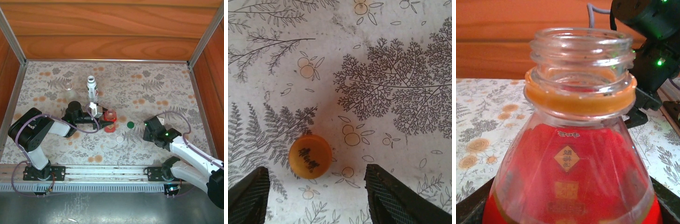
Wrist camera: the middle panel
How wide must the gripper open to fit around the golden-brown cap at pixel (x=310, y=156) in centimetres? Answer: 3.0 centimeters
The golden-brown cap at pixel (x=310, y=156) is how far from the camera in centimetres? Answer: 12.2 centimeters
